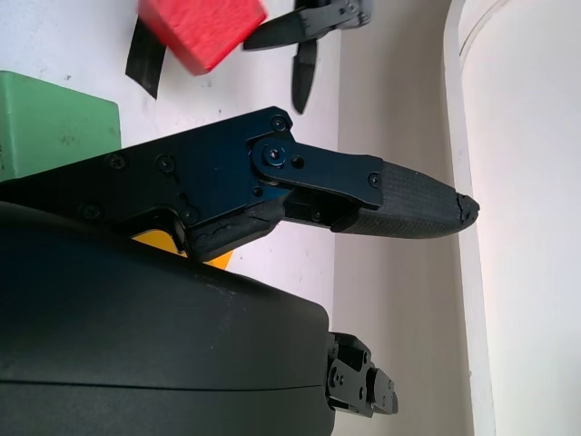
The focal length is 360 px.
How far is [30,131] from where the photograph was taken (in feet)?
0.38

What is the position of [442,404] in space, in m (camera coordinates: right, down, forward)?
(0.332, 0.427, 0.814)

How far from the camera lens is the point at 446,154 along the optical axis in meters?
0.92

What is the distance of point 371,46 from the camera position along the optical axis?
119.0 cm

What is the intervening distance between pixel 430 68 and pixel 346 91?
0.32 m

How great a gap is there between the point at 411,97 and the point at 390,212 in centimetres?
116.2

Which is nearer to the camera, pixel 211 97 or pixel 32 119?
pixel 32 119

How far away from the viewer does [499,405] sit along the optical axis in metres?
0.81

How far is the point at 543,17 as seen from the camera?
105.8 centimetres

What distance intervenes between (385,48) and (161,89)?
112.8cm

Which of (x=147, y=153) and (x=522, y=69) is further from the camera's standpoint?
(x=522, y=69)

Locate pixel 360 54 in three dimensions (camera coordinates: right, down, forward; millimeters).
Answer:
(205, -538, 1165)

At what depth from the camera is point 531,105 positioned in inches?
39.41

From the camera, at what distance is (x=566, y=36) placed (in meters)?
1.02

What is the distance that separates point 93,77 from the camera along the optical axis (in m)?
0.20

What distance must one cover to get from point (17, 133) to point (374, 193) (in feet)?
0.37

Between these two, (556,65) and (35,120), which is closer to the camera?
(35,120)

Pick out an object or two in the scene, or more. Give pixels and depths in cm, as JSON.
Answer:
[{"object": "green block", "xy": [54, 136], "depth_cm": 12.4}]
